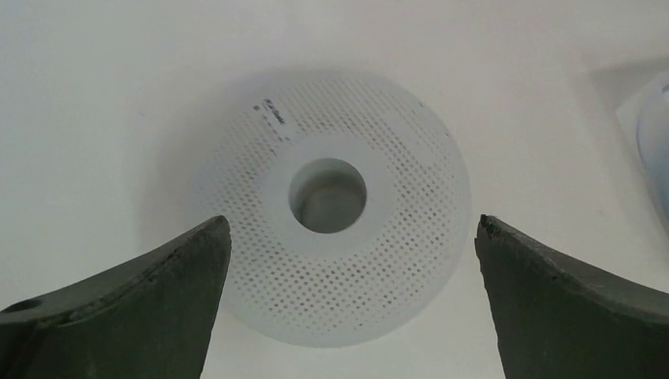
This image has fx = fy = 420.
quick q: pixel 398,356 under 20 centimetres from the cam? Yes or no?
No.
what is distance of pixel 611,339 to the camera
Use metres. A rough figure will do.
Around 0.07 metres.
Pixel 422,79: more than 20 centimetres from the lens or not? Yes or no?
Yes.
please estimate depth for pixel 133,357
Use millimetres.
I'd estimate 88 millimetres.
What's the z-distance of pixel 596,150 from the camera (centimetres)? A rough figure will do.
Approximately 36 centimetres.
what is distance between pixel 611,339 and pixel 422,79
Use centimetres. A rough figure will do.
My estimate is 35 centimetres.
